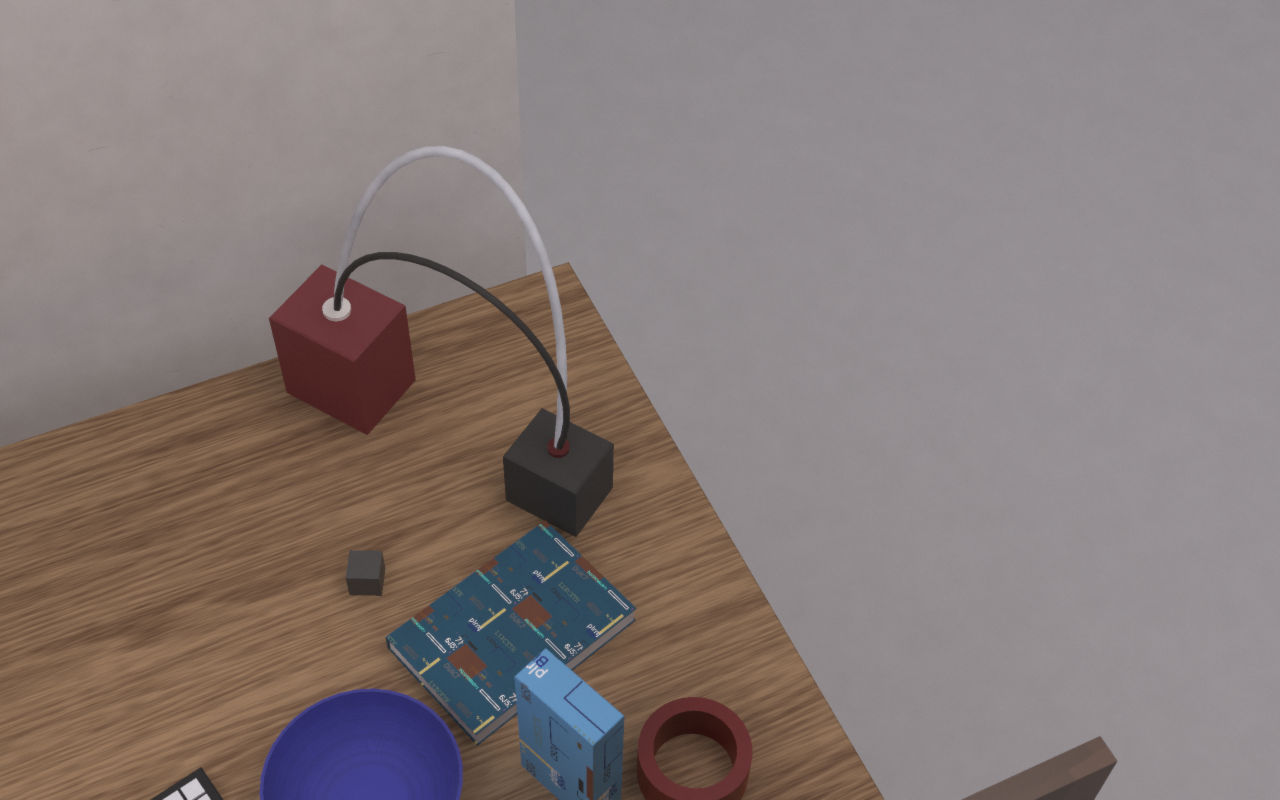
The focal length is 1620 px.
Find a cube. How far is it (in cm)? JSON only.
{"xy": [365, 573], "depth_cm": 158.5}
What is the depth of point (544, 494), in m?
1.624
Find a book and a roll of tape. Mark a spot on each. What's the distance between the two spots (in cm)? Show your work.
Book: pixel (509, 628), depth: about 156.2 cm
Roll of tape: pixel (700, 723), depth: about 150.6 cm
Offset in the image plane: about 19.9 cm
Depth offset = 156.2 - 150.6 = 5.6 cm
Distance = sqrt(offset in the image plane^2 + depth offset^2) = sqrt(19.9^2 + 5.6^2) = 20.7 cm
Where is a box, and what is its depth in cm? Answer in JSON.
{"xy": [568, 732], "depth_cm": 134.9}
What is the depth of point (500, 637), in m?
1.556
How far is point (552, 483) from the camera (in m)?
1.599
